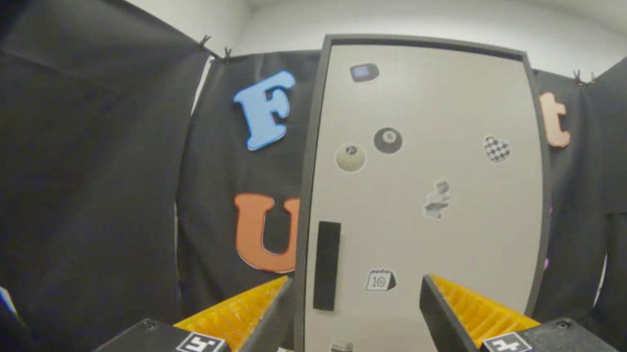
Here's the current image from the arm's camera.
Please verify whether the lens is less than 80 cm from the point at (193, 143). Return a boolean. False
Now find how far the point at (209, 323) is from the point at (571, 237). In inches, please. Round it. That's roughly 46 in.
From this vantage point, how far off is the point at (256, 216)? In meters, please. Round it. Looks like 0.97 m.
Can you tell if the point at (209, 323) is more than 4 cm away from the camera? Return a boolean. True
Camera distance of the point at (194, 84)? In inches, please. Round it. Close to 46 in.
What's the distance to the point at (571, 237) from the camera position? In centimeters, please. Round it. The camera is 60 cm from the point at (571, 237).
